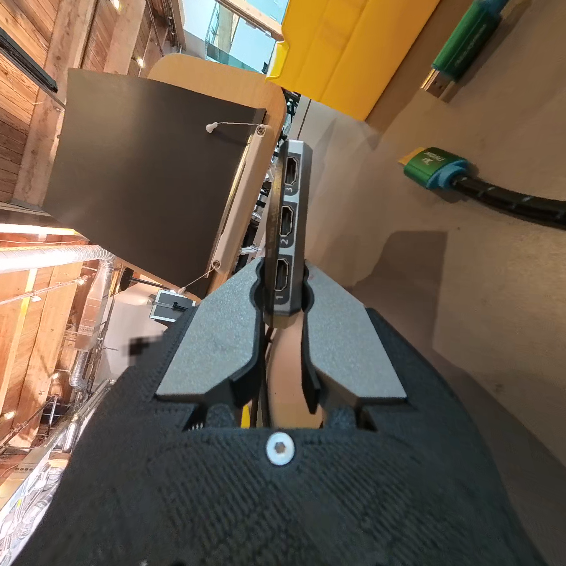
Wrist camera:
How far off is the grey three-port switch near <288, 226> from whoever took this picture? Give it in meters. Close to 0.116 meters.
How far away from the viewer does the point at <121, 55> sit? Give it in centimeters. Somewhere near 413.5 centimeters.
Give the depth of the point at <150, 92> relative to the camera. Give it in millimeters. Approximately 377 millimeters.
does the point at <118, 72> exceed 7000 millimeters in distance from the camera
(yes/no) No.
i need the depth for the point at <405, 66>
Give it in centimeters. I'd estimate 19.8 centimeters.
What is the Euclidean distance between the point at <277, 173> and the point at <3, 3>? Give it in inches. Looks like 177.5 inches.
